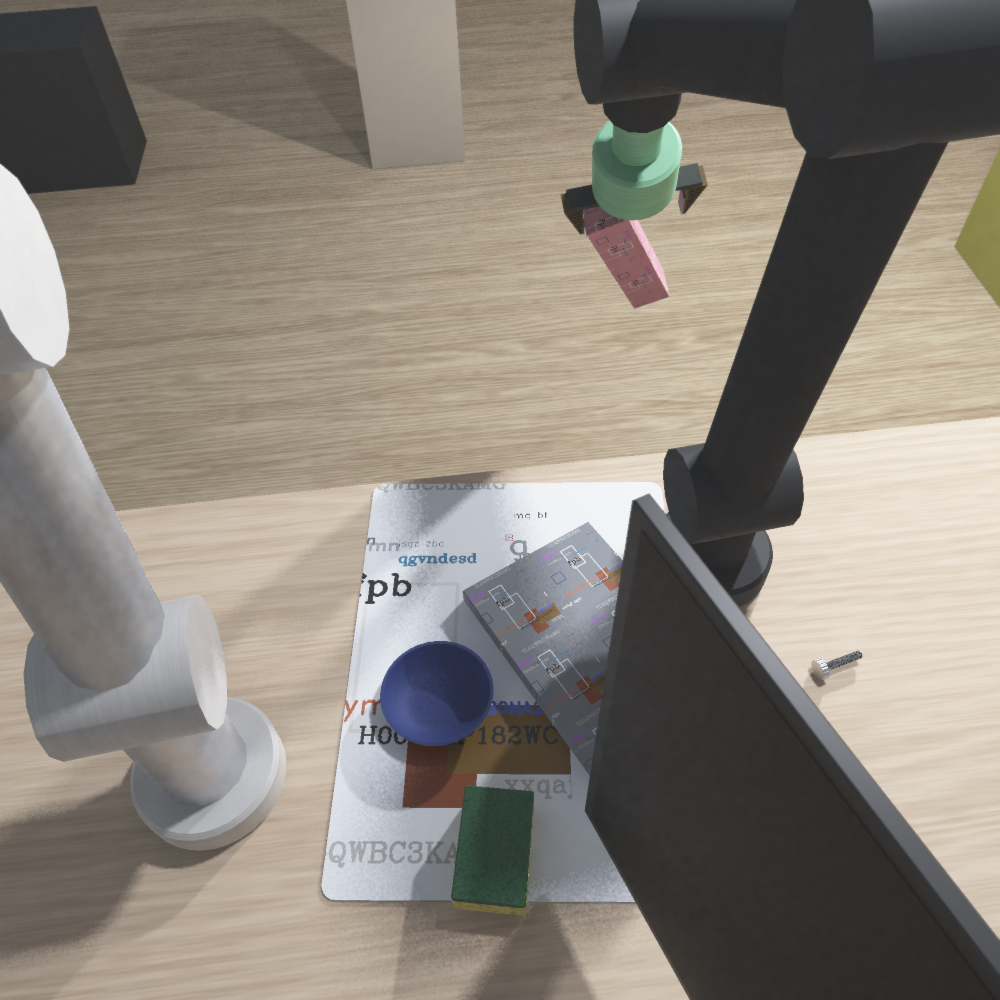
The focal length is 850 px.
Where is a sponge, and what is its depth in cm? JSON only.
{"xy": [493, 850], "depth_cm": 66.3}
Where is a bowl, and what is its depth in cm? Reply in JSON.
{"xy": [436, 693], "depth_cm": 77.5}
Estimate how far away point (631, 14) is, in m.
0.62
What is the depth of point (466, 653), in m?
0.78
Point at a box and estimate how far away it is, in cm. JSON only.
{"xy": [627, 256], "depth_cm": 94.0}
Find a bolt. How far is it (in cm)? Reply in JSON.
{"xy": [824, 667], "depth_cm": 76.6}
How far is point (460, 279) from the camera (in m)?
2.40
